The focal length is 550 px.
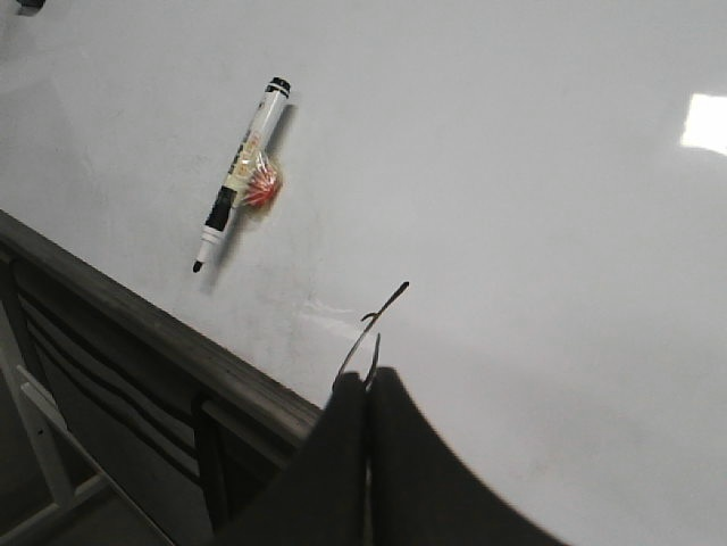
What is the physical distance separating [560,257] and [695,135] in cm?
8.1

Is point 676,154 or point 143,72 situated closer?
point 676,154

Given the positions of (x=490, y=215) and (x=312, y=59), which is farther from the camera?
(x=312, y=59)

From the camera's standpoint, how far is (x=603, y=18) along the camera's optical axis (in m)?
0.291

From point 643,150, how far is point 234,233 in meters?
0.253

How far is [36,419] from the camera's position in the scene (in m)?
1.069

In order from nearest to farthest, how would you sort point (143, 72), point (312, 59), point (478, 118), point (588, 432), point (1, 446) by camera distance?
1. point (588, 432)
2. point (478, 118)
3. point (312, 59)
4. point (143, 72)
5. point (1, 446)

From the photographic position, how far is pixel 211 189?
40.4cm

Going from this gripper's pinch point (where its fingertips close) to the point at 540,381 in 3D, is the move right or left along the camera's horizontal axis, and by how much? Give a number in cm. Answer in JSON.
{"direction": "right", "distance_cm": 7.9}

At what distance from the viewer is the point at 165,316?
0.394 metres

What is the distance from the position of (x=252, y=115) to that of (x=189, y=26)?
0.436 ft

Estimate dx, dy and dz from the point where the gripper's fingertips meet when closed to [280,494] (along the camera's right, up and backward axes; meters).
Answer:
(-0.012, 0.002, 0.047)

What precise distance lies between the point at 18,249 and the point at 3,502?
0.906 meters

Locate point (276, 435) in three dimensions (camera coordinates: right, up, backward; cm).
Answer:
(-5.3, -10.1, -32.3)

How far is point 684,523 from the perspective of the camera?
0.219m

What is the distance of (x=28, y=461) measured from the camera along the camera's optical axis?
44.77 inches

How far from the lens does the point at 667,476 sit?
22.7 cm

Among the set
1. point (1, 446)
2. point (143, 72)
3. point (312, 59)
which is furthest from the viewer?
point (1, 446)

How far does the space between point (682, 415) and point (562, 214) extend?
103 millimetres

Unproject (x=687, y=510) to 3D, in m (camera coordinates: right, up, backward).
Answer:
(0.126, -0.098, -0.221)

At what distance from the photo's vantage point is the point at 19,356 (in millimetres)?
968

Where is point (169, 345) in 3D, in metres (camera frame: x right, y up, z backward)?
(-0.134, -0.057, -0.378)

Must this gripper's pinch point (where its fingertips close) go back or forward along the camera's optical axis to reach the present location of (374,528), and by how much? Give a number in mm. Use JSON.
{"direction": "back", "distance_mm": 24}

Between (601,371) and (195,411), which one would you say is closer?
(601,371)

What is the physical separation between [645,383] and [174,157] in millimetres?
360

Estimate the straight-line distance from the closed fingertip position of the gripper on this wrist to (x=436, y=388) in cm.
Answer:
16.9

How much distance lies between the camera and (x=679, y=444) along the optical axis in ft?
0.748
